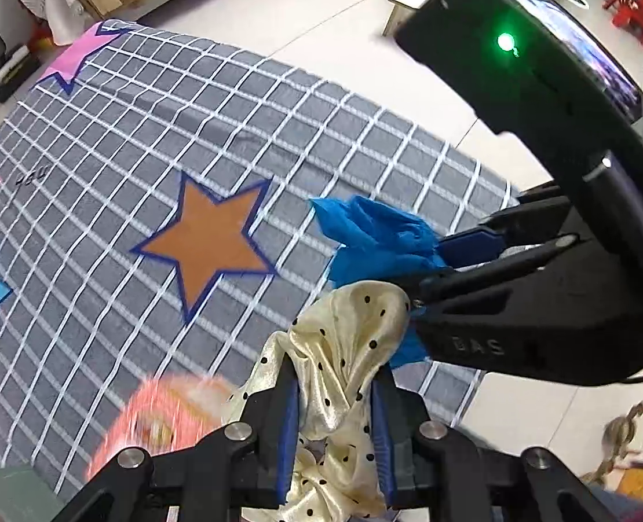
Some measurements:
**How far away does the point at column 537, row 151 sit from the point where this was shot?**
It's 6.2 cm away.

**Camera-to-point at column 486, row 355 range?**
It's 8.5 cm away.

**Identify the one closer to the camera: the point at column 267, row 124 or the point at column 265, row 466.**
Pretty sure it's the point at column 265, row 466.

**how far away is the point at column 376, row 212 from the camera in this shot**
Depth: 16.0 cm.

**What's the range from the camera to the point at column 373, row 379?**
About 9.9 cm from the camera.

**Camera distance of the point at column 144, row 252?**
Somewhere near 32.5 cm.

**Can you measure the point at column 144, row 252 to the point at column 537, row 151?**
My estimate is 34.4 cm.

